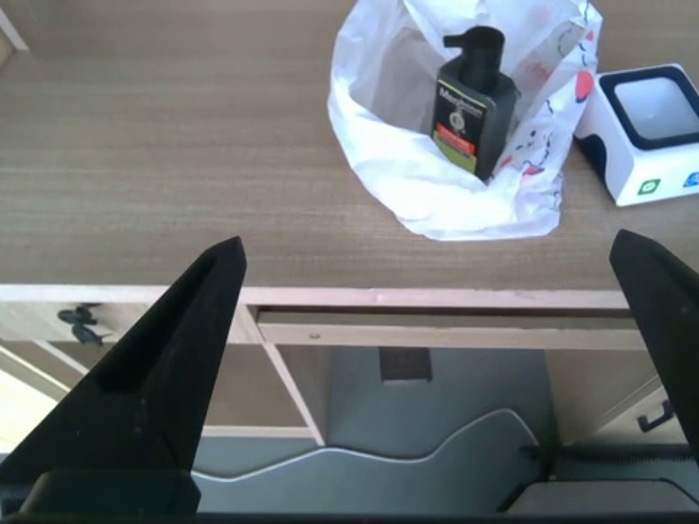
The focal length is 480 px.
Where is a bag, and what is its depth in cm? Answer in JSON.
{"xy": [425, 160], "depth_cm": 36.0}
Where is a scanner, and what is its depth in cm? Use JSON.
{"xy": [656, 131], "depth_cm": 40.0}
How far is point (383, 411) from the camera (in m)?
1.016
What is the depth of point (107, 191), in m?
0.436
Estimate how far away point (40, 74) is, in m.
0.530
